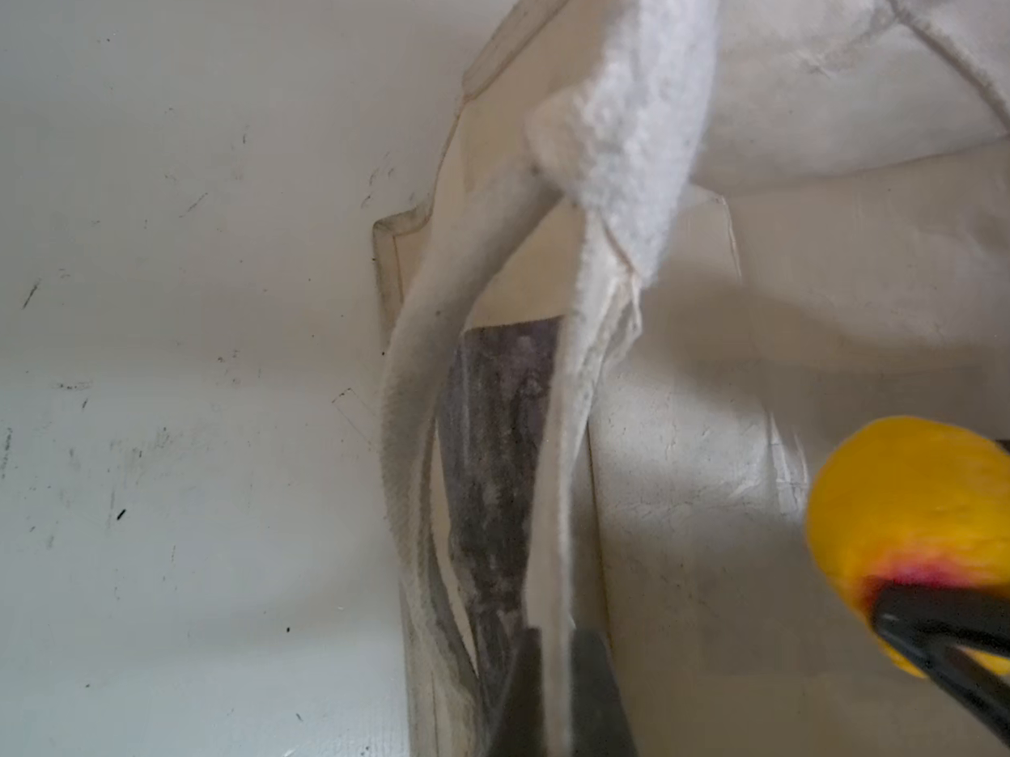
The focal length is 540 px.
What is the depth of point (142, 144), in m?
0.296
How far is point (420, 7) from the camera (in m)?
0.404
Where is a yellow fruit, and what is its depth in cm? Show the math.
Pixel: (926, 509)
Edge pixels: (930, 422), (943, 586)
Size in the image = √((943 - 930)² + (586 - 422)²) = 165 px
Physical size ≈ 4.7 cm
Distance from the camera = focal length · physical size / size in the image = 540 · 4.7 / 165 = 15.4 cm
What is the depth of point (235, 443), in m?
0.280
